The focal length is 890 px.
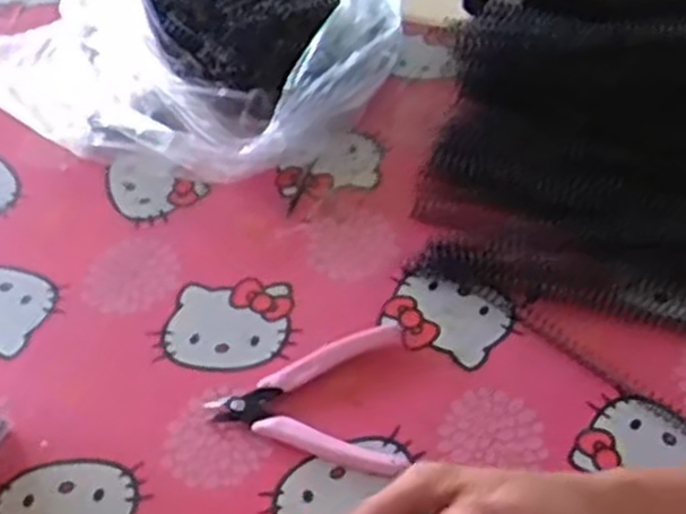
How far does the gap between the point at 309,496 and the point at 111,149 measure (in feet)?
1.035

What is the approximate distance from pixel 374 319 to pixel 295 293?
57mm

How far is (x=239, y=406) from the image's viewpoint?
0.530m

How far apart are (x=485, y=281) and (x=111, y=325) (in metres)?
0.248

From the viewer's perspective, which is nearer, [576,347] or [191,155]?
[576,347]

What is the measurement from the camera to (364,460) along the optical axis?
50.9 centimetres

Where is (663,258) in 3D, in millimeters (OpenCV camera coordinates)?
(215, 1, 590)

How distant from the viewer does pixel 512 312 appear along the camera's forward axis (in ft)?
1.890

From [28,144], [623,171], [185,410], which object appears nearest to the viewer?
[185,410]

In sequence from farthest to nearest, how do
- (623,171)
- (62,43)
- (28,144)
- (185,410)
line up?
(62,43), (28,144), (623,171), (185,410)

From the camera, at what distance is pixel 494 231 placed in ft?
2.005

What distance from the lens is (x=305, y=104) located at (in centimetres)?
66.0

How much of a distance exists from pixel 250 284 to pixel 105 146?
169mm

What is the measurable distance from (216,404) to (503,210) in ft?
0.784

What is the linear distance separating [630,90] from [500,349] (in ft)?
0.769

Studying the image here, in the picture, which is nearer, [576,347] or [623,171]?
[576,347]

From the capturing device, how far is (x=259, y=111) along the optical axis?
0.694m

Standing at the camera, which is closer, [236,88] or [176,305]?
[176,305]

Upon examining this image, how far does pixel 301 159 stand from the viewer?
26.48 inches

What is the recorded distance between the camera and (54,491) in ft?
1.664

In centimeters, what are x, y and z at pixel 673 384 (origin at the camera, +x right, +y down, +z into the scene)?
(20.1, 7.8, 53.7)

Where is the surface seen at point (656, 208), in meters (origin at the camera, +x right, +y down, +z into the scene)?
(0.217, -0.034, 0.612)

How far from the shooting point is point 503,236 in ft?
1.997
